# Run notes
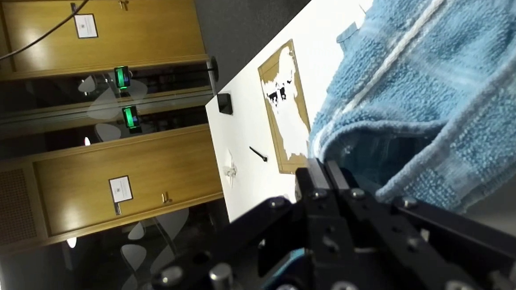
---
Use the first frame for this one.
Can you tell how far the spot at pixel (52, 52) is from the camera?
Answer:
336 cm.
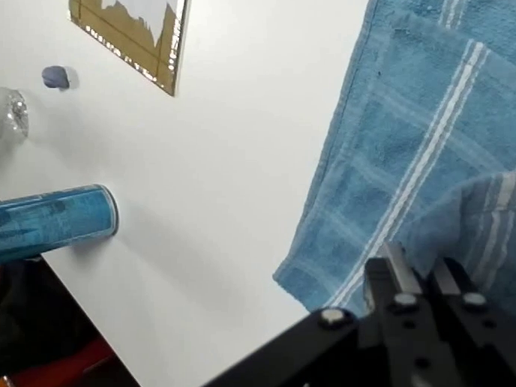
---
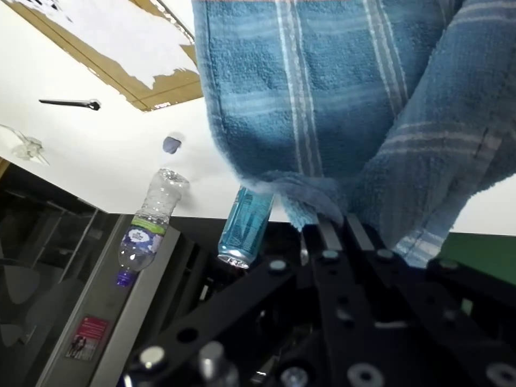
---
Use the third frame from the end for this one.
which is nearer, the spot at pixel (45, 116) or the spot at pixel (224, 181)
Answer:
The spot at pixel (224, 181).
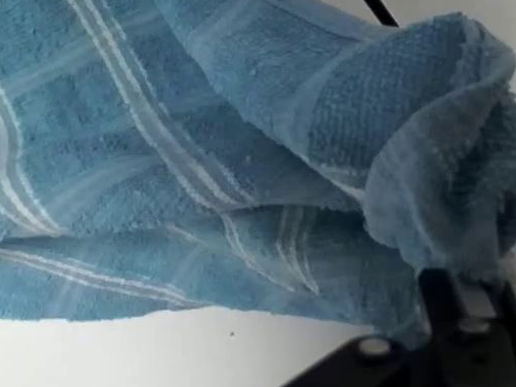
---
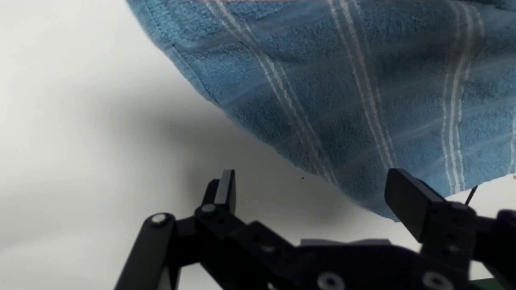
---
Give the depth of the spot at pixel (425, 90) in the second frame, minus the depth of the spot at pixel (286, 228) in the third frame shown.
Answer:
-82 cm.
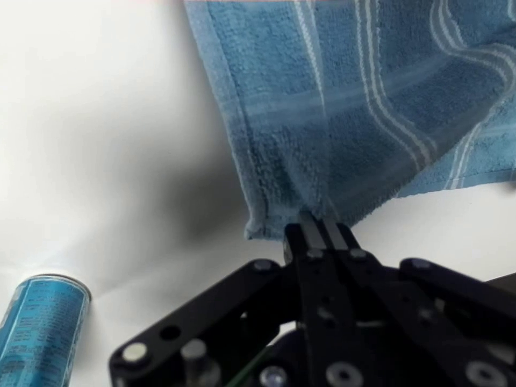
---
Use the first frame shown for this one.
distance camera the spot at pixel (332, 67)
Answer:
52 cm.
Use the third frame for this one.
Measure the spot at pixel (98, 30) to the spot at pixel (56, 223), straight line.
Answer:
384 cm.
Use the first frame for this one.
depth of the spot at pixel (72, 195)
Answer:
340 cm.
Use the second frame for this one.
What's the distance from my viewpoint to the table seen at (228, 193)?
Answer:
47 cm.
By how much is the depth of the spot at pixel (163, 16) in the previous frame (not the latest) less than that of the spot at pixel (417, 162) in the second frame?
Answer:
14 cm.
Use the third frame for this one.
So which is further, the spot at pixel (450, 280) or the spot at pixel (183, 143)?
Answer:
The spot at pixel (183, 143).
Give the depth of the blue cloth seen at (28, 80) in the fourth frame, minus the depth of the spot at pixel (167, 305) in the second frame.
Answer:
-27 cm.
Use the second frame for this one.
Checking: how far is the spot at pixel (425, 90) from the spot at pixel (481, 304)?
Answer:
21 cm.
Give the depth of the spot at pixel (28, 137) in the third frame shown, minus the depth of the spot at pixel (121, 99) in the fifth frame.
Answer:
66 cm.
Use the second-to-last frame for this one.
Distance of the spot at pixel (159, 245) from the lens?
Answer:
9 cm.
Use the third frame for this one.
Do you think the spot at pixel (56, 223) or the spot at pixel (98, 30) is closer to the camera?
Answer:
The spot at pixel (98, 30).
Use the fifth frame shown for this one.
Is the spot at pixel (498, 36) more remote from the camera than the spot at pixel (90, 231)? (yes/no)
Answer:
No.
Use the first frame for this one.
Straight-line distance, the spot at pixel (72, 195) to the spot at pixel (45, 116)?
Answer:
93 cm.
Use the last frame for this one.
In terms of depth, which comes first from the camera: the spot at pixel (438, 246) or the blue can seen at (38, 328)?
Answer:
The blue can seen at (38, 328).
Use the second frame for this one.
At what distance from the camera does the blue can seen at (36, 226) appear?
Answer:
58 cm.
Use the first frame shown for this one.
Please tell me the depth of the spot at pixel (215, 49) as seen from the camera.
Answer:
354 cm.
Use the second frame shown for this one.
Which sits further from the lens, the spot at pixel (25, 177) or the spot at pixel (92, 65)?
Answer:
The spot at pixel (25, 177).
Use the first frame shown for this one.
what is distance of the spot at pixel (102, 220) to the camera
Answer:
348 cm.
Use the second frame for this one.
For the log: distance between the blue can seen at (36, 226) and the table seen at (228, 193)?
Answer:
24 cm.
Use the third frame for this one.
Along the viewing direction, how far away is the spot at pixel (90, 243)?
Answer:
399 cm.
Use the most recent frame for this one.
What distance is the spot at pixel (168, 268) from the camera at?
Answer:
34 cm.
